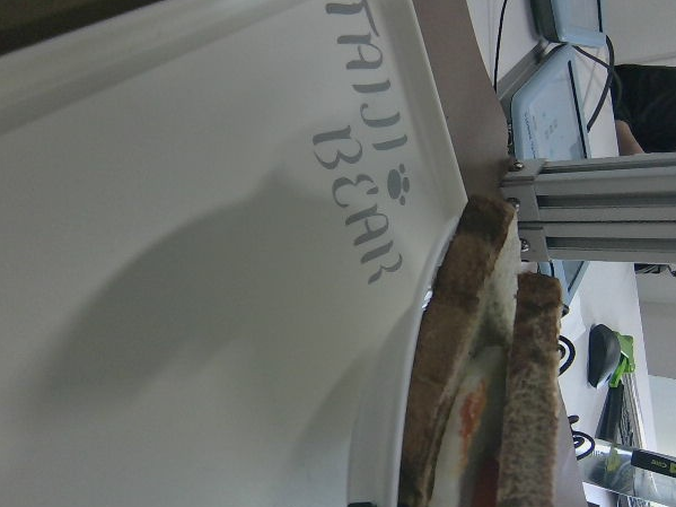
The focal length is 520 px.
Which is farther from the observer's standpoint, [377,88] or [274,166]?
[377,88]

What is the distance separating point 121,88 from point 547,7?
63.4 cm

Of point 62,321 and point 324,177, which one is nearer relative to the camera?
point 62,321

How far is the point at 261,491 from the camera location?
0.20m

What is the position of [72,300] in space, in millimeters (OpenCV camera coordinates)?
(-74, 13, 147)

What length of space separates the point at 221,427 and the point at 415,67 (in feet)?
0.62

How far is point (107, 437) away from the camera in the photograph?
155 mm

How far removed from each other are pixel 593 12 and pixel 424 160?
638 mm

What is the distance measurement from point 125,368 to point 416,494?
3.64 inches

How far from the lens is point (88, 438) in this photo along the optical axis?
0.495 feet

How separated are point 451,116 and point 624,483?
69.8 cm

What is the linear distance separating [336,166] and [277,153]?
0.04m

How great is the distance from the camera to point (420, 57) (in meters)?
0.26

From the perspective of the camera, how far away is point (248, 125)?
192mm

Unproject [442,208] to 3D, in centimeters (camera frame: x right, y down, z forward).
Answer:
(5.9, -2.5, 29.4)

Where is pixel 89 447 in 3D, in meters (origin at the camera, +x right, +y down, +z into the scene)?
(-0.072, 0.056, 0.151)

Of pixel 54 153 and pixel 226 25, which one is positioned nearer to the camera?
pixel 54 153

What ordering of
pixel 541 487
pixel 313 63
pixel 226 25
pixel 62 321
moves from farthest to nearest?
1. pixel 313 63
2. pixel 226 25
3. pixel 62 321
4. pixel 541 487

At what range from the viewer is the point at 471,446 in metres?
0.14

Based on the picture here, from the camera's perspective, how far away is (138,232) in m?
0.16

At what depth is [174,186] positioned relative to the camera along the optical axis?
6.70 inches

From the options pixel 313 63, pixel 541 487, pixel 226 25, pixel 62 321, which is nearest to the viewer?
pixel 541 487

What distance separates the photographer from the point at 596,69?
0.83 m
